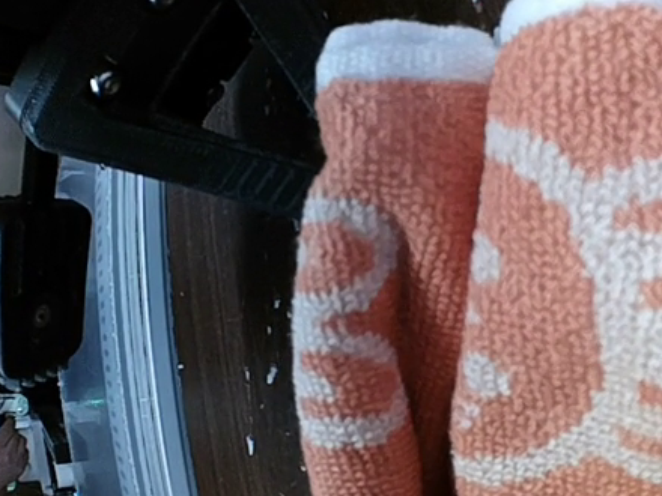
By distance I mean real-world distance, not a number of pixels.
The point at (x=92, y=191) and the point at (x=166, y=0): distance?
roughly 333mm

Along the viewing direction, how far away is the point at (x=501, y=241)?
roughly 61mm

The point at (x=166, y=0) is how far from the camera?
roughly 88mm

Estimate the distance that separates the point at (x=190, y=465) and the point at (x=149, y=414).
roughly 60mm

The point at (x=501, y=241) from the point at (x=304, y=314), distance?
roughly 29mm

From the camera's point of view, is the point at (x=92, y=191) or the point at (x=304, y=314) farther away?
the point at (x=92, y=191)

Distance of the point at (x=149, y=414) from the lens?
roughly 263mm

